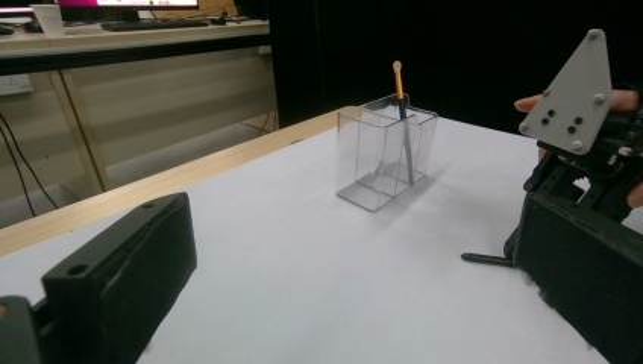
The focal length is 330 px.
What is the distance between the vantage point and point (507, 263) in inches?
11.59

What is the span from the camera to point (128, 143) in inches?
54.88

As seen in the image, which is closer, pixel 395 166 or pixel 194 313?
pixel 194 313

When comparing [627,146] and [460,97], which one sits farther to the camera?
[460,97]

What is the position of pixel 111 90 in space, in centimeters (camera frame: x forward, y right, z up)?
(127.7, -82.4, 36.0)

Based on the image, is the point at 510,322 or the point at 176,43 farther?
the point at 176,43

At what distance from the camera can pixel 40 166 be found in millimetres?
1159

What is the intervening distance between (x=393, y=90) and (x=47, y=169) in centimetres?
129.8

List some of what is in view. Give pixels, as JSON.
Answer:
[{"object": "brush", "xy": [402, 114]}, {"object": "clear plastic holder", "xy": [376, 163]}]

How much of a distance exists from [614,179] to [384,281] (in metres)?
0.189

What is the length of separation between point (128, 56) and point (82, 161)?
1.854 ft

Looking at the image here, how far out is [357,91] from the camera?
4.550 ft

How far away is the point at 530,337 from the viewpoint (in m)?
0.235

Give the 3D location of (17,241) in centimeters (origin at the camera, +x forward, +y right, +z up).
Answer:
(34.6, -32.2, -6.3)

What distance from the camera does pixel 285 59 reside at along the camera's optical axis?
137.0 centimetres

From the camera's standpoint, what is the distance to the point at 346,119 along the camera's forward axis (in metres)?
0.339

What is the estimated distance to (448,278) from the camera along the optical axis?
283mm

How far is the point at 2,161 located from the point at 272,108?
124.4 centimetres
